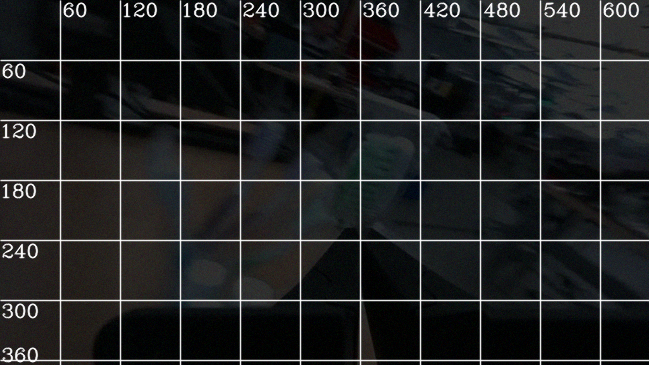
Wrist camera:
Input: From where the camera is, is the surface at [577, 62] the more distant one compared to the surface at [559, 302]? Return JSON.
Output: {"result": true}
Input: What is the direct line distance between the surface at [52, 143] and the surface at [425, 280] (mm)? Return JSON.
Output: {"result_mm": 521}
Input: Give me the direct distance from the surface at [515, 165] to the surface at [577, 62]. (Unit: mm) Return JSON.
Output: {"result_mm": 1617}
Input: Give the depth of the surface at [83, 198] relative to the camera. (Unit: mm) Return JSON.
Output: {"result_mm": 362}
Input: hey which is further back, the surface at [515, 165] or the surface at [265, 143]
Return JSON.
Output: {"result": "surface at [515, 165]"}
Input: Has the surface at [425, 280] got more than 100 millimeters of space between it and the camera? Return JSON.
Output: {"result": false}
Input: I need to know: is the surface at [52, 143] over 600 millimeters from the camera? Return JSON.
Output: {"result": false}
